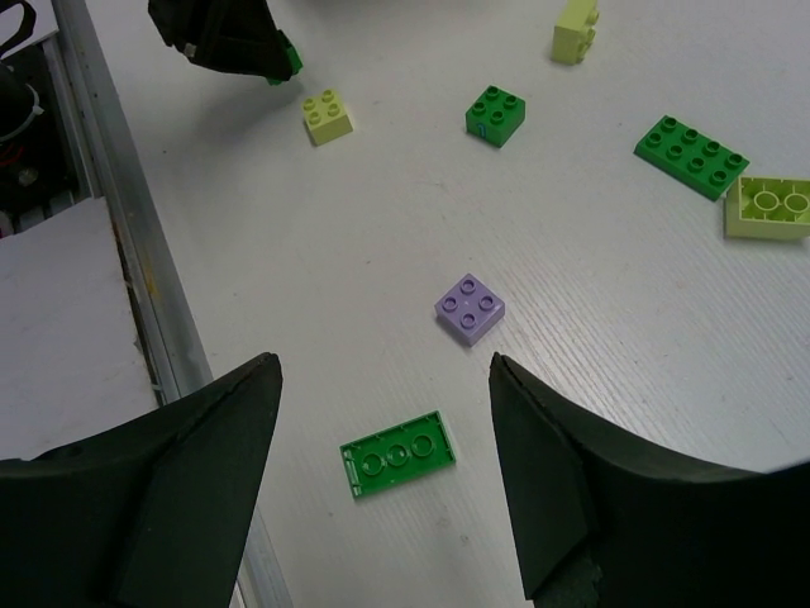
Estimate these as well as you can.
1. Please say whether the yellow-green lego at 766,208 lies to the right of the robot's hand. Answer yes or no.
yes
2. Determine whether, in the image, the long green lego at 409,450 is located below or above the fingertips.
below
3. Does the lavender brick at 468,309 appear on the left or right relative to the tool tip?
right
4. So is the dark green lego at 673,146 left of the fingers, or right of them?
right
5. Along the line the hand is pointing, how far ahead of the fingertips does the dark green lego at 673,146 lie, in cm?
~21.4 centimetres
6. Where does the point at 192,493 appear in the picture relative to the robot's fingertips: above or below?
below
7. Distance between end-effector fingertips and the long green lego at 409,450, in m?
~0.163 metres
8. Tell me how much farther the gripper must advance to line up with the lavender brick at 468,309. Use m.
~0.114 metres
